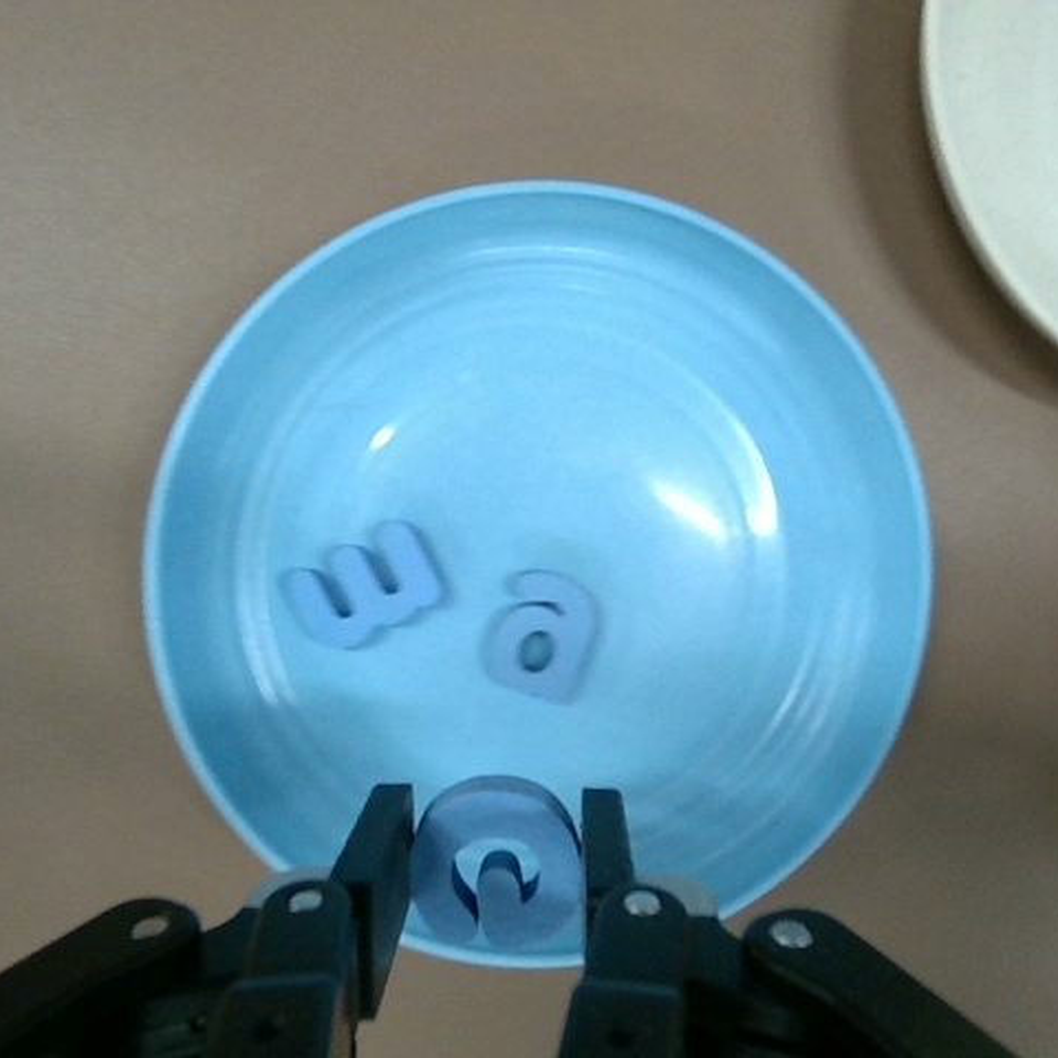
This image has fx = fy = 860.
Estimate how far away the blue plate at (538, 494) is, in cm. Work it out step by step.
Physical size ≈ 19.4 cm
Opposite edges: (161, 687), (910, 451)
Size in the image = √((910 − 161)² + (687 − 451)²) = 785 px
Depth = focal length × physical size ÷ size in the image = 860 × 19.4 ÷ 785 = 21.3 cm
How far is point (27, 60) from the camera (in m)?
0.218
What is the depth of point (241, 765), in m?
0.212
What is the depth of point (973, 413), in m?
0.247
